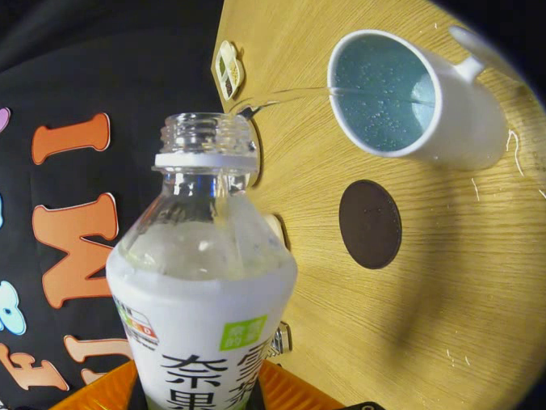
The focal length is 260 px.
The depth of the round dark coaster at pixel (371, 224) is 25 cm.
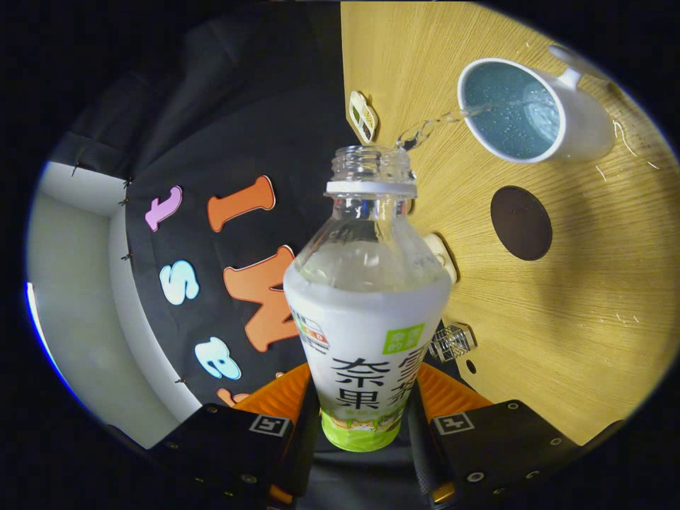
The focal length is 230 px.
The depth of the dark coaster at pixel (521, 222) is 20 cm.
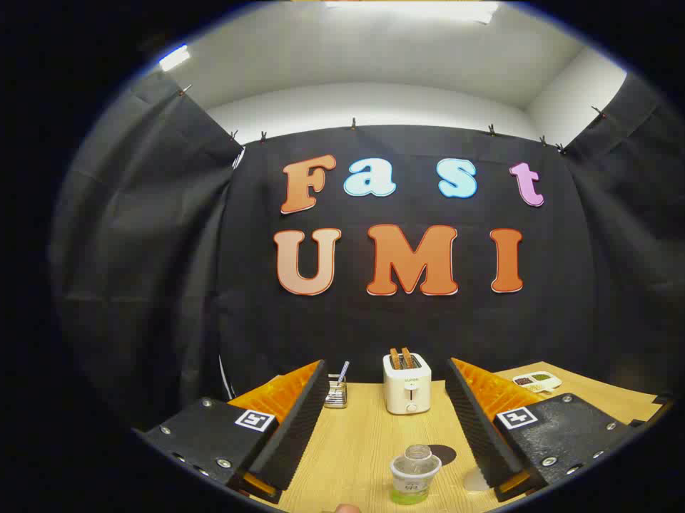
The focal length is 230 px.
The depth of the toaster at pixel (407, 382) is 44 cm.
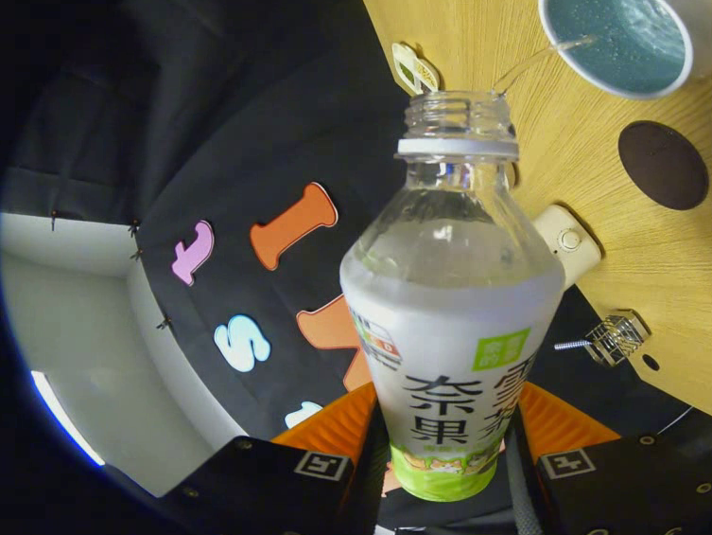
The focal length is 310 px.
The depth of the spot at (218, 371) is 94 cm.
